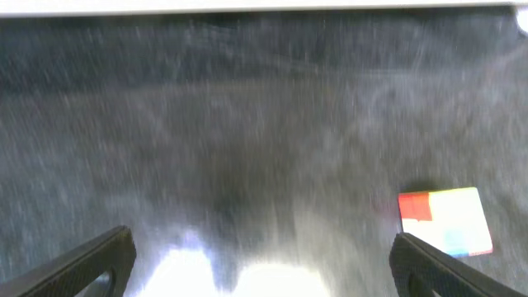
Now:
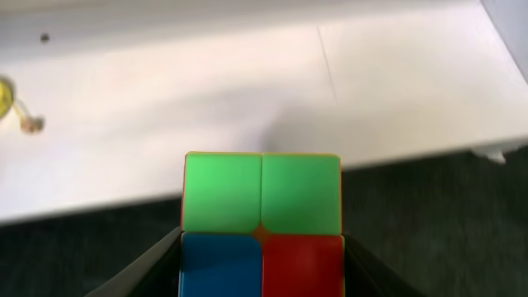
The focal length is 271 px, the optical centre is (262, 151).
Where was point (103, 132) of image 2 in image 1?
out of view
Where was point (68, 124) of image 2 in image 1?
out of view
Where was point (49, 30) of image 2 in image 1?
out of view
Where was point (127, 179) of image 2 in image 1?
out of view
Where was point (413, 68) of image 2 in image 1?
out of view
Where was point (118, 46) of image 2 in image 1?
out of view
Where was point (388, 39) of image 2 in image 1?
out of view
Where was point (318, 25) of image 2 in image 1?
out of view
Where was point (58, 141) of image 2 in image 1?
out of view
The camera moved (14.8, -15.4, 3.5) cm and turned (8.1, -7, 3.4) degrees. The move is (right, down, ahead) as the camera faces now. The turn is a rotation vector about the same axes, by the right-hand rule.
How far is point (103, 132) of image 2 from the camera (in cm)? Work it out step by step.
Match in image 1: out of view, so can't triangulate
Depth ~ 22.3 cm
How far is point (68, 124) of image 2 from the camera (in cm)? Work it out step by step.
Match in image 1: out of view, so can't triangulate
Depth ~ 22.5 cm
